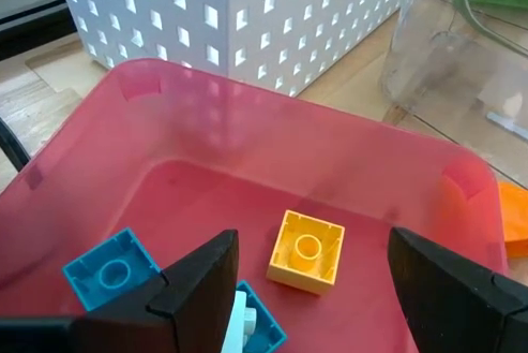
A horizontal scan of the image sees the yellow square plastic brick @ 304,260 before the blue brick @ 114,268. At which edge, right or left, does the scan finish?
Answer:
left
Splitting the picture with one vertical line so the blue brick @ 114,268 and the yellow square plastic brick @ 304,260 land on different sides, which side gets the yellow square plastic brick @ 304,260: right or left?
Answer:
right
